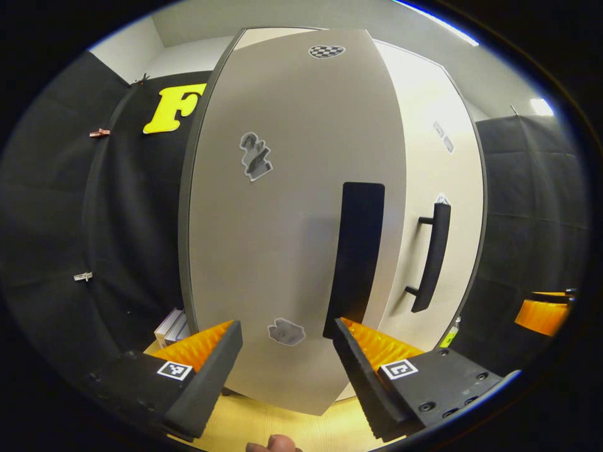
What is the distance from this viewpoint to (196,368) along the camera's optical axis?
2.56 inches

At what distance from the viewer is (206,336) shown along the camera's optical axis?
101mm

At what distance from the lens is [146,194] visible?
654 mm

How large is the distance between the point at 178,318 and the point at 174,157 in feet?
2.32

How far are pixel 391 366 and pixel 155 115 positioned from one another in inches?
43.66

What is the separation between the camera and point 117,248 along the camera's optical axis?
2.006 feet

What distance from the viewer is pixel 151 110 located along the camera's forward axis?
1.944 ft

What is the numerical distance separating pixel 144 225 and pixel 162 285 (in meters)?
0.32

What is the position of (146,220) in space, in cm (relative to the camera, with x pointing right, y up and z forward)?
(-65.5, 3.2, 66.5)

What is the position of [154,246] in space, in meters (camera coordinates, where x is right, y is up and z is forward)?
(-0.624, -0.098, 0.689)

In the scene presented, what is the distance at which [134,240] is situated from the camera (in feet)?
2.13

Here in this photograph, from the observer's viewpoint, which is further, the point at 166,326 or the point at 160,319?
the point at 160,319

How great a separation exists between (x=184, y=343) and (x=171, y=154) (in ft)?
2.85

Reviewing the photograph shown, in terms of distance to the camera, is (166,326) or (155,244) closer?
(166,326)

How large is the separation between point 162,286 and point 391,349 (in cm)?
95.1

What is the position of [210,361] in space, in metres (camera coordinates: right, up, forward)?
(-0.045, -0.079, 0.072)

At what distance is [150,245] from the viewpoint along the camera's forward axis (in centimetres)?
68.2

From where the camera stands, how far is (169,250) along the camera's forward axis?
71.6 centimetres

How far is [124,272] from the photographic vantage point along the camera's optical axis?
24.76 inches

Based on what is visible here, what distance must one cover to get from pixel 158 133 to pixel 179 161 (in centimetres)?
21.2
